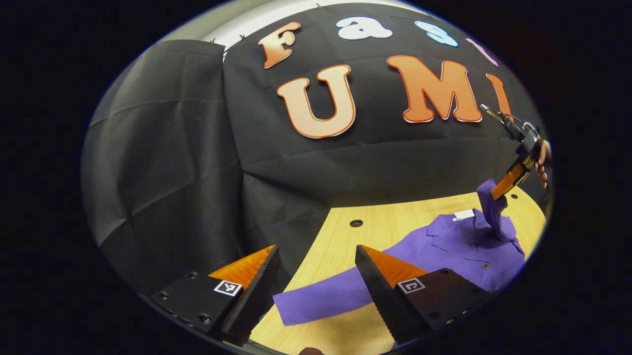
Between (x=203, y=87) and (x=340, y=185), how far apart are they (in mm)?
926

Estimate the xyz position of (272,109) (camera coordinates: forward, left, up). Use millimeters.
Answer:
(640, 203, 374)

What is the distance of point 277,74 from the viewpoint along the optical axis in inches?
21.42

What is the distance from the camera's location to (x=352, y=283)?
0.309 meters

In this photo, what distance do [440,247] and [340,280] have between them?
317mm

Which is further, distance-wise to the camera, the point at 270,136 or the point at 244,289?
the point at 270,136

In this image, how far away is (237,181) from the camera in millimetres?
734

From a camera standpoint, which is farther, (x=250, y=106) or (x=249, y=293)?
(x=250, y=106)

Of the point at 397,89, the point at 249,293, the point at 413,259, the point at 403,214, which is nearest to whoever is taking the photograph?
the point at 249,293

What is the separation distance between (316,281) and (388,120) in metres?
0.650

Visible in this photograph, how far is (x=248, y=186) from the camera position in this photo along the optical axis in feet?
2.581

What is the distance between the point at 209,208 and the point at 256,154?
1.261ft

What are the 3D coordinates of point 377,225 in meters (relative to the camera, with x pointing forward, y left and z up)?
(0.551, -0.234, -0.191)

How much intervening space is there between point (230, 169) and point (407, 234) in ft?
2.707

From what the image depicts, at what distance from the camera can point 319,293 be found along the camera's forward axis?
0.294 meters

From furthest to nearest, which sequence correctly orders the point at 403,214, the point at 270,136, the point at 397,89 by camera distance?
the point at 270,136
the point at 403,214
the point at 397,89

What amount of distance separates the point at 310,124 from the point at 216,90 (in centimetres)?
60.2

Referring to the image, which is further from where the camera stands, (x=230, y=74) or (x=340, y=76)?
(x=230, y=74)

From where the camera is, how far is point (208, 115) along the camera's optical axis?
0.576 m

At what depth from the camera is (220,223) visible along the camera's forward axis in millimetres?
581

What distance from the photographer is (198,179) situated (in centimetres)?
52.9

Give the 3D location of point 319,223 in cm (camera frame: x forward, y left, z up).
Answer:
(84.1, -1.3, -26.6)

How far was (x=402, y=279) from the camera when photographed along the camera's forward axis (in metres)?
0.073
